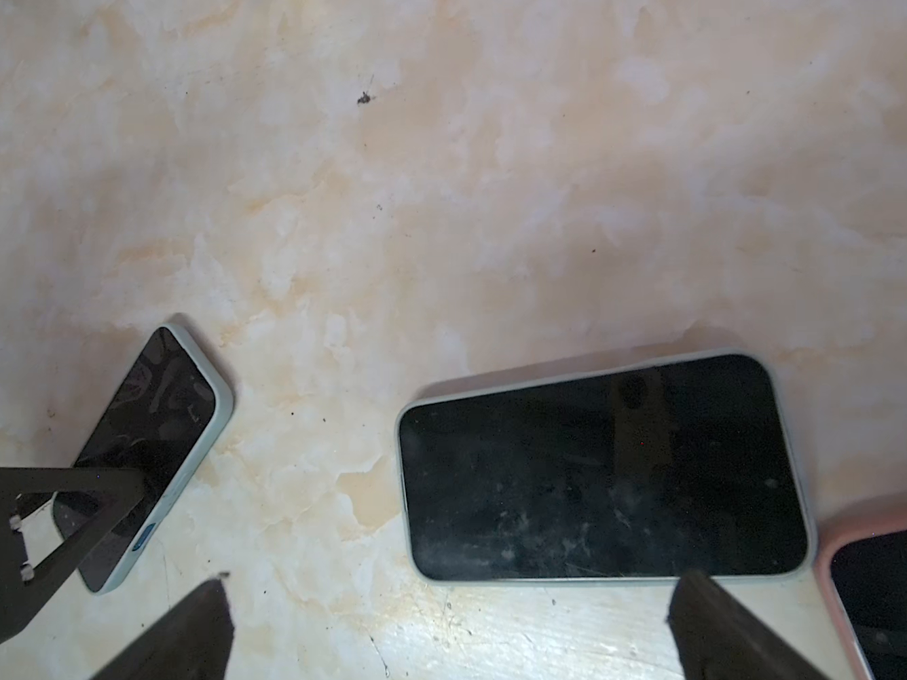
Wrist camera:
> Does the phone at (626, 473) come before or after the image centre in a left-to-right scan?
After.
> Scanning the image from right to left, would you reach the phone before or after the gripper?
Before.
